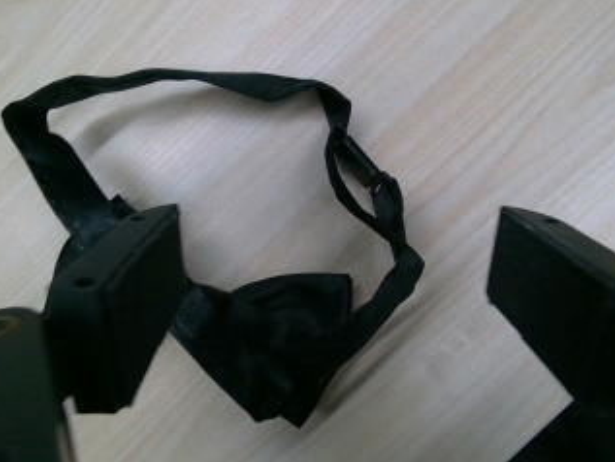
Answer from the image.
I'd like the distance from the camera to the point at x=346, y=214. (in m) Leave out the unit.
0.148

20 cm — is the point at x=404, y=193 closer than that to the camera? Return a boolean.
True

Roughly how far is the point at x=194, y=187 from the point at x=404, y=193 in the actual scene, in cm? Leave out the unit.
7.5

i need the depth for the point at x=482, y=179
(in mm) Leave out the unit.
145

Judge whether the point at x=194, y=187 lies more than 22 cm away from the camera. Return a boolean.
False

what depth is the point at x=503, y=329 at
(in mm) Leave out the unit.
140

